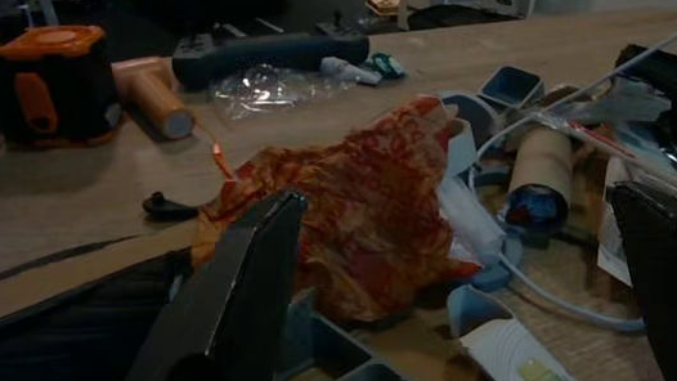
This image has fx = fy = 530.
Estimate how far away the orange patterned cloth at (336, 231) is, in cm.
29.5
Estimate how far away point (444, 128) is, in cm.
30.6
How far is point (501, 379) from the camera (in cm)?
21.7
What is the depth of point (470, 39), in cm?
70.0
